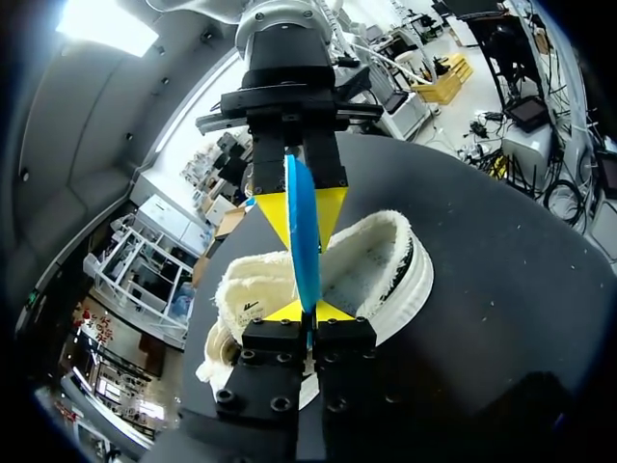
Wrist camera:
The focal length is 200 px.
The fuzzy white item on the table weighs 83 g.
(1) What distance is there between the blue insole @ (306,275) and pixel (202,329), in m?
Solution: Pixel (202,329) lies at a distance from the blue insole @ (306,275) of about 0.443 m.
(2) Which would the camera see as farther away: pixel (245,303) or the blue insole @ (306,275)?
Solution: For pixel (245,303) versus the blue insole @ (306,275), the deeper object is pixel (245,303).
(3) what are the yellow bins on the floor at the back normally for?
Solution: They're normally used for storing and carrying parts or other items.
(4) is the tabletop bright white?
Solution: No, the tabletop is dark grey.
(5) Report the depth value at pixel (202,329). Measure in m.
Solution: Looking through the camera, pixel (202,329) is about 0.382 m away.
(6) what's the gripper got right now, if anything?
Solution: It's holding a thin, flat blue piece between its yellow-tipped fingers.
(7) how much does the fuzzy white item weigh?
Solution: 83 g
